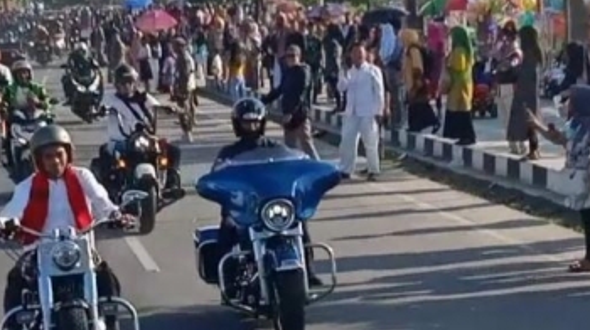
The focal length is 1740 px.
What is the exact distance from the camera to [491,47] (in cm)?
2915

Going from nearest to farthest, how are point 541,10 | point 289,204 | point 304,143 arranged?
point 289,204, point 304,143, point 541,10

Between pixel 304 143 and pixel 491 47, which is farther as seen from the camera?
pixel 491 47

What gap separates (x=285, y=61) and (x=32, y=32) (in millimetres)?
41354

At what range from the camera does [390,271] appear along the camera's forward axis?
13.0 m

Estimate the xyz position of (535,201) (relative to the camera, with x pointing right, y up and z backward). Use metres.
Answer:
(2.35, -0.35, -17.07)

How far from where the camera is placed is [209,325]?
431 inches

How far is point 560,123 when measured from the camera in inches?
991

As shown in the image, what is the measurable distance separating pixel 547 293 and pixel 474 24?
24.0 metres

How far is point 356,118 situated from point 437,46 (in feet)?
19.4

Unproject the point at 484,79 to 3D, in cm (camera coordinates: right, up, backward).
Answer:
(309, 139, -2834)

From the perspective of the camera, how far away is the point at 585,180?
12443 millimetres

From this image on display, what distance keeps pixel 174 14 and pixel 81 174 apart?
38044 mm

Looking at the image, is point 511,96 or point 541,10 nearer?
point 511,96

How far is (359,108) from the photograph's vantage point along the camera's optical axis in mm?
19512

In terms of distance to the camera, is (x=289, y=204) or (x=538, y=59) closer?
(x=289, y=204)

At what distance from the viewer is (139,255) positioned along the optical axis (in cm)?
1428

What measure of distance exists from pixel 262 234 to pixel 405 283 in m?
2.78

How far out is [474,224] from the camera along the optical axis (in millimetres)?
15759

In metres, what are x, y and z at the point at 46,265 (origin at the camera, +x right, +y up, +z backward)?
(-1.21, -0.49, -8.49)

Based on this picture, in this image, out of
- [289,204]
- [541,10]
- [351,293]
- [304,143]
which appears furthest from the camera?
[541,10]

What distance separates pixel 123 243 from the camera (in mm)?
14963

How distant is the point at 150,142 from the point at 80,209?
6.62 metres
